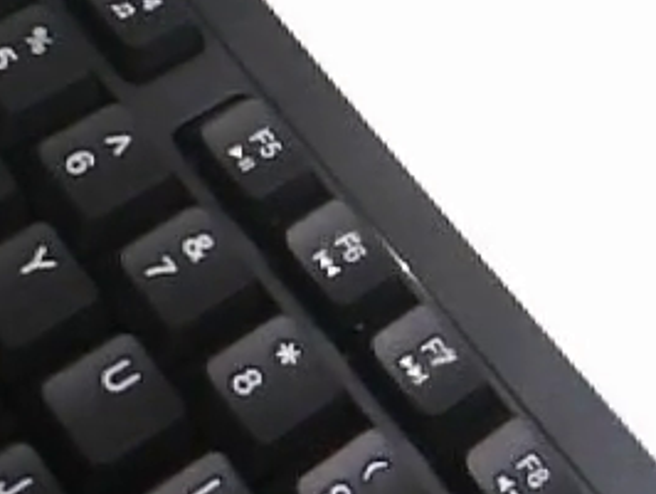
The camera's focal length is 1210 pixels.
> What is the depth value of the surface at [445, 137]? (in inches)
About 8.5 in
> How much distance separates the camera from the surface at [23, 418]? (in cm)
About 14.8 cm
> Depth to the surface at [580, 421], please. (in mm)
About 170 mm
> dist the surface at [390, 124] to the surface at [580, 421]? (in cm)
About 6.6 cm
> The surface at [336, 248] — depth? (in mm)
About 168 mm
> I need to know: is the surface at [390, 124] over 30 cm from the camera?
No
